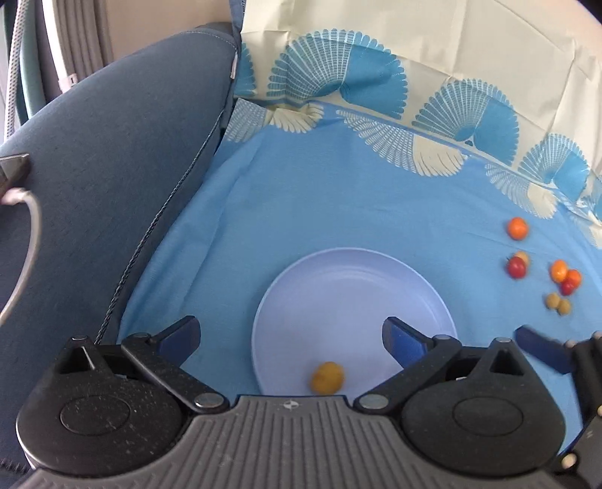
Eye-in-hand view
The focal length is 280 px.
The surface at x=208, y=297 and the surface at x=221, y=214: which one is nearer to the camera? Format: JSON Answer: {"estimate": "surface at x=208, y=297"}
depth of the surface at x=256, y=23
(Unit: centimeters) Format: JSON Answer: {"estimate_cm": 35.4}
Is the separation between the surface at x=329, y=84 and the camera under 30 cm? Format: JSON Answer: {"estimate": false}
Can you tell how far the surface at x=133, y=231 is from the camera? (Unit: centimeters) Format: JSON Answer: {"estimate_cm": 22.6}
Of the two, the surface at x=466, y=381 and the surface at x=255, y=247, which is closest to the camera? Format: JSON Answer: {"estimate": "surface at x=466, y=381"}
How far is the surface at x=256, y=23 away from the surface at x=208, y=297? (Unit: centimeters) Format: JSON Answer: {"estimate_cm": 44.0}
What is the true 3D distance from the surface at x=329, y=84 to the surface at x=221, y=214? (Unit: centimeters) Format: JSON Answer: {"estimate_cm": 31.3}
